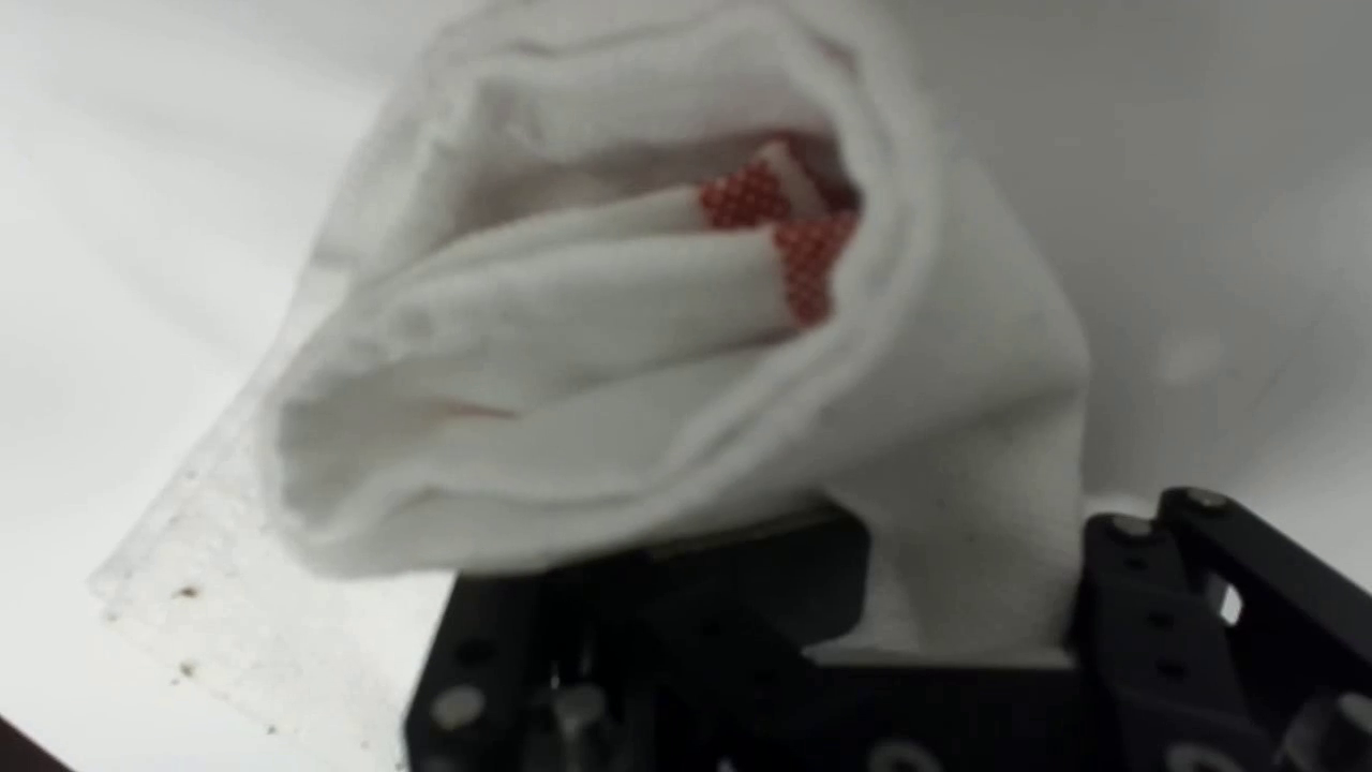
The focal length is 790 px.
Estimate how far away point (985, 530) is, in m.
0.126
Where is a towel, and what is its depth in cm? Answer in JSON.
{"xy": [683, 309], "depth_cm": 12.5}
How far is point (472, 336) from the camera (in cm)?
13.1
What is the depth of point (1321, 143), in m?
0.126
